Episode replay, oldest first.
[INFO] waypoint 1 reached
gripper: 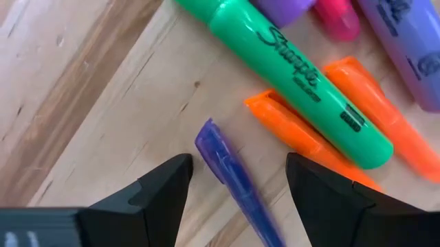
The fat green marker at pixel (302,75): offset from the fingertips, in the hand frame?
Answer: right 0.7 inches, up 1.8 inches, back 0.8 inches
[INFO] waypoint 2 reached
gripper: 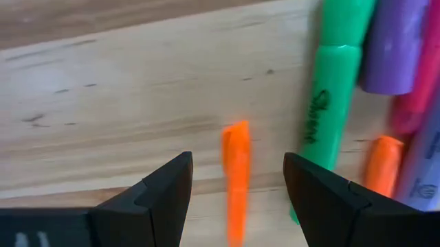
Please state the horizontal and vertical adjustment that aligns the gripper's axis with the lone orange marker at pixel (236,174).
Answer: left 0.1 inches, down 0.3 inches
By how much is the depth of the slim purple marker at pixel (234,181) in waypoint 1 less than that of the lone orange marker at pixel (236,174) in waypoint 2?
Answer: 1.0 inches
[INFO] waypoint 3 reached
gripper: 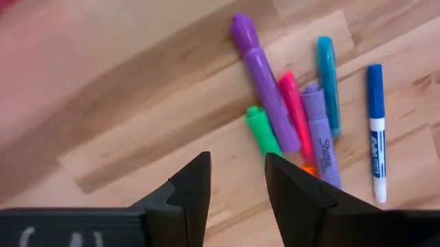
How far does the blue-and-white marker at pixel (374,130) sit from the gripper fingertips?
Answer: 6.4 inches
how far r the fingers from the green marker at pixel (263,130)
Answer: 3.4 inches
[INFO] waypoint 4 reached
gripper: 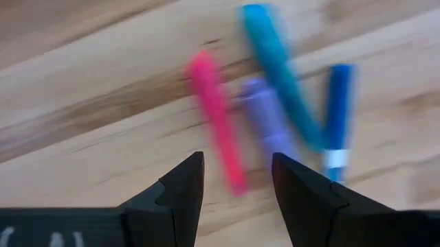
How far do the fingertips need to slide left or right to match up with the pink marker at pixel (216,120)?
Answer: left 0.5 inches
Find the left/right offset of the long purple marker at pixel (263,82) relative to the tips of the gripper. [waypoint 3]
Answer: right 0.9 inches
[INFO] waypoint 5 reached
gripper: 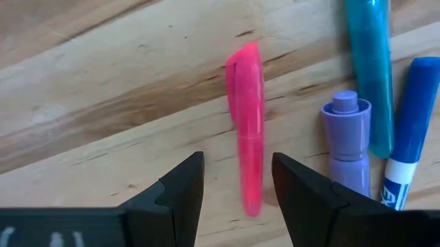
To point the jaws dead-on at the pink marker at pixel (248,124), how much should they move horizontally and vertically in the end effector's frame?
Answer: right 0.1 inches, up 0.9 inches
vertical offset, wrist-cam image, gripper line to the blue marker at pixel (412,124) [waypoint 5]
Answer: up 0.9 inches
